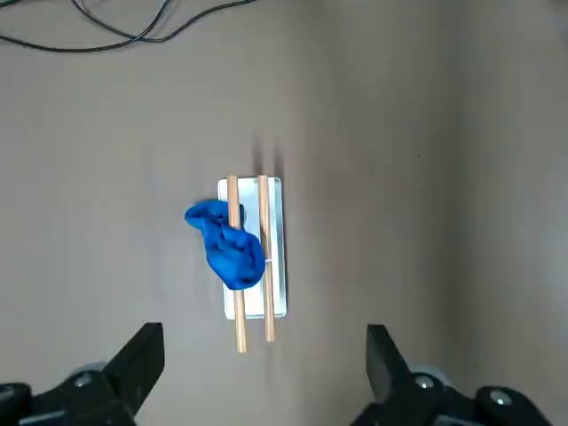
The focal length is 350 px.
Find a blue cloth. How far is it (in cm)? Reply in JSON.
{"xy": [235, 255], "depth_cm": 43.9}
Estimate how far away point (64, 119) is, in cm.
56.3
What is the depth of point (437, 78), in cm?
58.0
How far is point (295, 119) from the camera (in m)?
0.577
